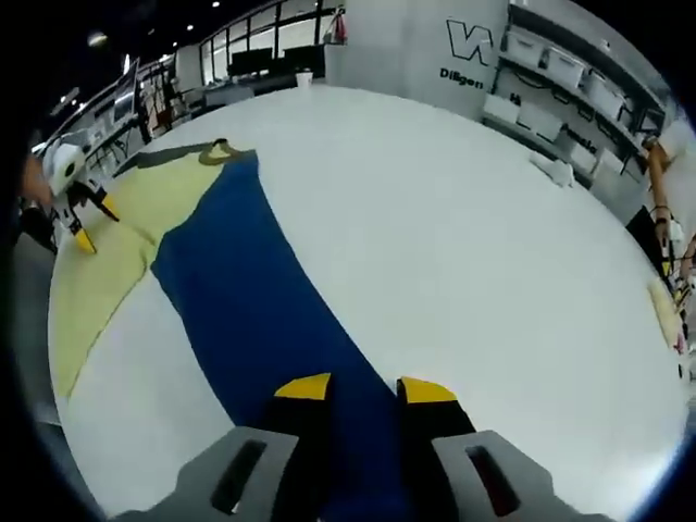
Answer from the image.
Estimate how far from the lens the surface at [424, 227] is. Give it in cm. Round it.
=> 21cm or so.
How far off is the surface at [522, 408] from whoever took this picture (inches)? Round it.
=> 4in.
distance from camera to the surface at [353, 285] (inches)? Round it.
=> It's about 6in away.
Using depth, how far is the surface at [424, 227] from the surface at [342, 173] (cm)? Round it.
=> 12cm
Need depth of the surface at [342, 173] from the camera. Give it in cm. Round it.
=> Depth: 26cm.
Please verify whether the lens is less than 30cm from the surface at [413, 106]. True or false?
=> False
